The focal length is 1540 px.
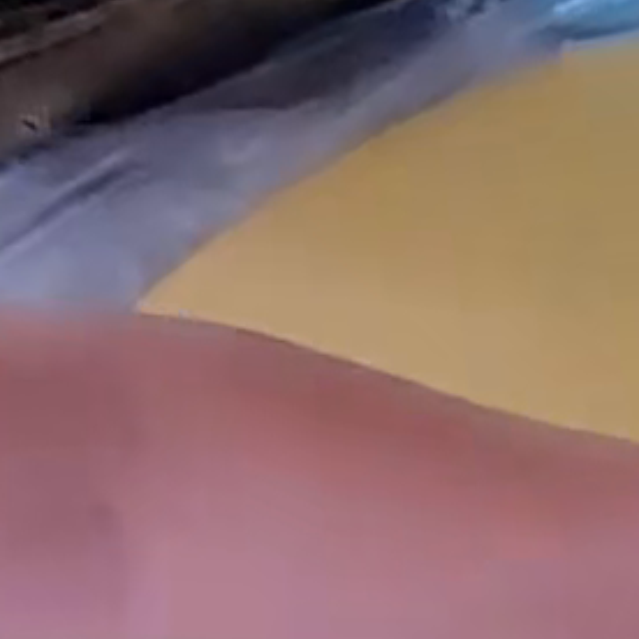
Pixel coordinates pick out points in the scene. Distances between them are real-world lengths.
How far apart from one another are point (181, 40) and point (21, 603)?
1.151 feet

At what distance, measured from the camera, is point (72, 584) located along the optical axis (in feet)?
1.115

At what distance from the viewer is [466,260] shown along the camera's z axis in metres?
0.588

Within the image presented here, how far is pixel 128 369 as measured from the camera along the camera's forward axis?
0.334 m

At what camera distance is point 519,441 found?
1.267 ft

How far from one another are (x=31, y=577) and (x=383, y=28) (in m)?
0.393

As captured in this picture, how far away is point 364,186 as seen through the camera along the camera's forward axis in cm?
58.4

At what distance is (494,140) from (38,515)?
322mm

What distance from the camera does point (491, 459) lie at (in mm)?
380

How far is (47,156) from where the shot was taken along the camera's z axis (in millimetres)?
609

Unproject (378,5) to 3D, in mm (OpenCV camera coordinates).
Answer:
(26, -137, 662)

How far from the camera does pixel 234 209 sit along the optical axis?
602 mm

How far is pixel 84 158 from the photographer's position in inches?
23.92

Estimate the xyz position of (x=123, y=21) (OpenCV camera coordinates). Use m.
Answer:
(-0.079, -0.120, 0.611)

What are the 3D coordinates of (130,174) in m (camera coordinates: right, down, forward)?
(-0.075, -0.057, 0.605)
